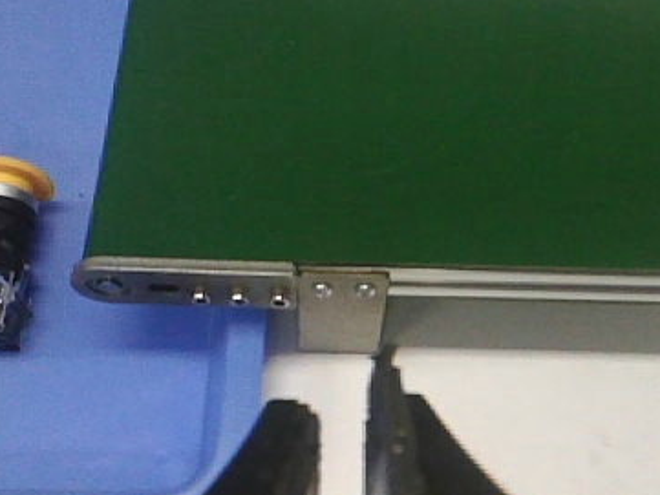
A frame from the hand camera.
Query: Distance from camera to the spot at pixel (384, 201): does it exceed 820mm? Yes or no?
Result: No
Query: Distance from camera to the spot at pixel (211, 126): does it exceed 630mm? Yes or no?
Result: No
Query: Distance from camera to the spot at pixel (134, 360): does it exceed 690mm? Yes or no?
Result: No
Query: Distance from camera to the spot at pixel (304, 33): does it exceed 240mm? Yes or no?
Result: Yes
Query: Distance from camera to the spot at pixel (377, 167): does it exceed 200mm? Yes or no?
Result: Yes
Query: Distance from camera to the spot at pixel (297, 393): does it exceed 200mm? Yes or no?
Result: Yes
